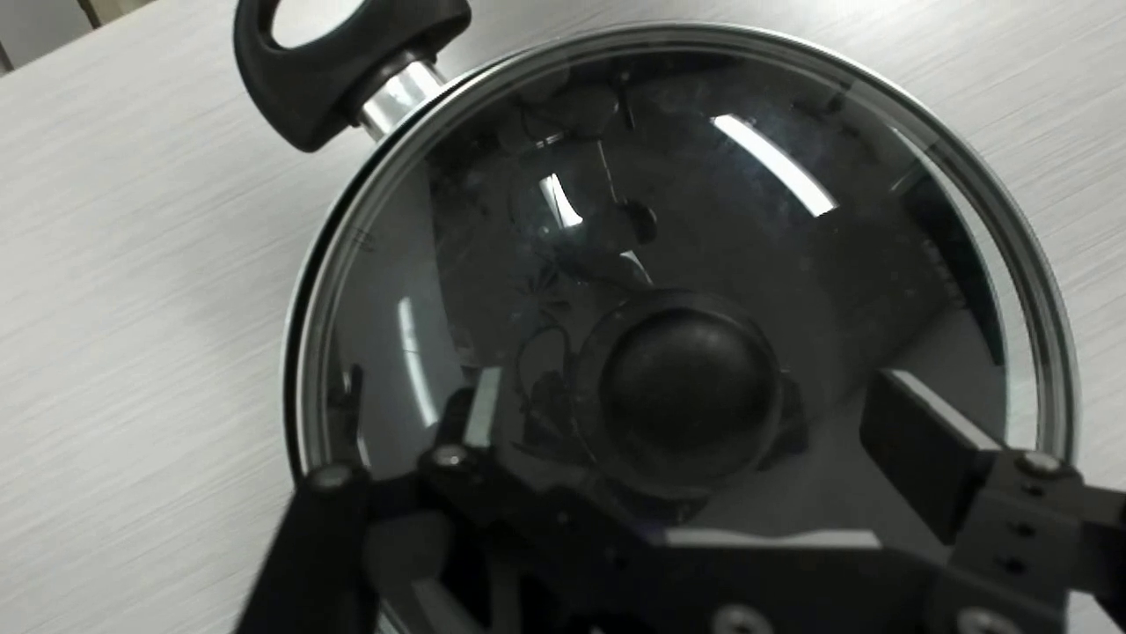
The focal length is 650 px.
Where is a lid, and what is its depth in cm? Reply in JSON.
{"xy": [678, 322], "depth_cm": 16.7}
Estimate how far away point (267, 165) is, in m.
0.312
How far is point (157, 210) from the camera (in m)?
0.310
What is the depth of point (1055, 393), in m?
0.203
